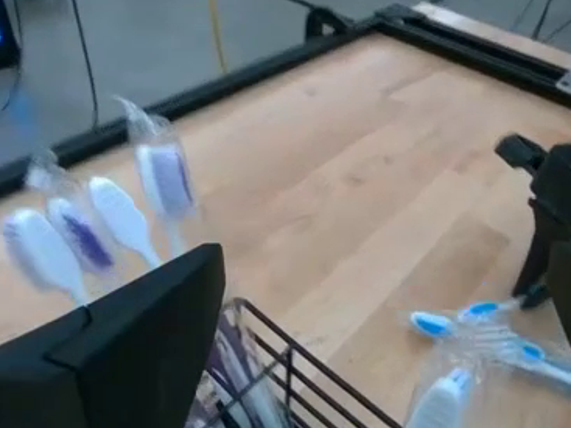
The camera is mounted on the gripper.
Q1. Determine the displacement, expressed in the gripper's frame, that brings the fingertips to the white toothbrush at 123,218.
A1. left by 9.0 cm; down by 2.5 cm; forward by 7.3 cm

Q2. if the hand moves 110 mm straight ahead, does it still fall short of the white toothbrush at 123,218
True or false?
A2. false

